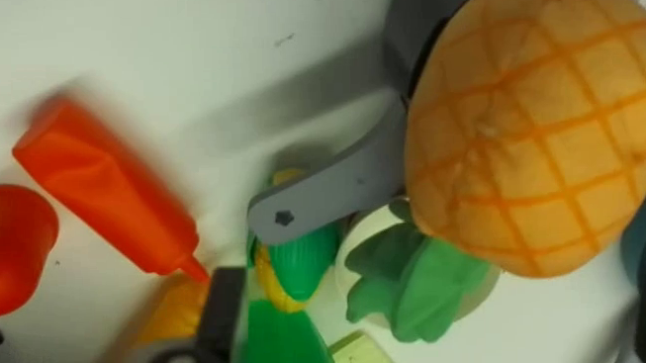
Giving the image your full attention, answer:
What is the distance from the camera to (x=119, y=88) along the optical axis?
334mm

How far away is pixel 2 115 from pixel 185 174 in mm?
89

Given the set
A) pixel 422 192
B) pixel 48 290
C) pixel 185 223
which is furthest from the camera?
pixel 48 290

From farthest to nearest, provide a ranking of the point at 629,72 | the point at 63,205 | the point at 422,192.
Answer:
1. the point at 63,205
2. the point at 422,192
3. the point at 629,72

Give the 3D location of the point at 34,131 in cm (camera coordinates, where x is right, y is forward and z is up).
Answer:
(-12.7, 31.5, 2.2)

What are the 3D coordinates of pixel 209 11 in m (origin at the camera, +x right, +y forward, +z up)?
(-0.051, 0.323, 0.075)

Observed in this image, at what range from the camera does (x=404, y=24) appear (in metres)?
0.298

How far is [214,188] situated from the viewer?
0.365 m

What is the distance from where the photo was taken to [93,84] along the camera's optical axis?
33.2 cm

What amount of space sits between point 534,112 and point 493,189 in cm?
2.5

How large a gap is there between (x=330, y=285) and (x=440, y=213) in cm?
18.2

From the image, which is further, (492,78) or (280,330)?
(280,330)

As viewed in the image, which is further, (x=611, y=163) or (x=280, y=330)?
(x=280, y=330)

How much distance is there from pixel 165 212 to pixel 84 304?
0.294 ft

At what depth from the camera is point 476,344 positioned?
0.438 m

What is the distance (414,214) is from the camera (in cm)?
24.8

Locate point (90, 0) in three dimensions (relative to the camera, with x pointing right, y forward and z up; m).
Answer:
(-0.101, 0.314, 0.078)

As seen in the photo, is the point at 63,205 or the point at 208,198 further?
the point at 208,198

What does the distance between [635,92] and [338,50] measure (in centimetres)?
15.5

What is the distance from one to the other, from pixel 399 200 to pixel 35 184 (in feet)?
0.601

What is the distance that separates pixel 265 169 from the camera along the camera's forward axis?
0.364 metres

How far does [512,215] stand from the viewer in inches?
8.56

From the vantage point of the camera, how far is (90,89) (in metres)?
0.333
